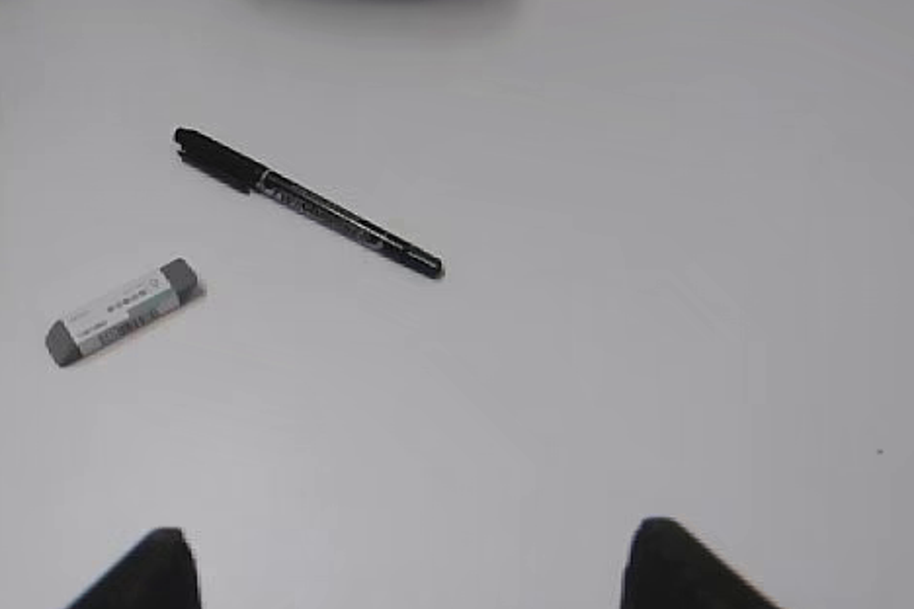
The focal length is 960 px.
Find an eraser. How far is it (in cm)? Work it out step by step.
Position in the image: (124, 311)
Edges: (49, 352), (195, 273)
Apparent size = √((195 − 49)² + (352 − 273)²) = 166 px
True size ≈ 6.5 cm
Distance from the camera = focal length × true size ÷ apparent size = 960 × 6.5 ÷ 166 = 37.6 cm
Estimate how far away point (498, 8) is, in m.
0.48
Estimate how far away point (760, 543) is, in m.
0.35
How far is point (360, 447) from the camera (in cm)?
36.9
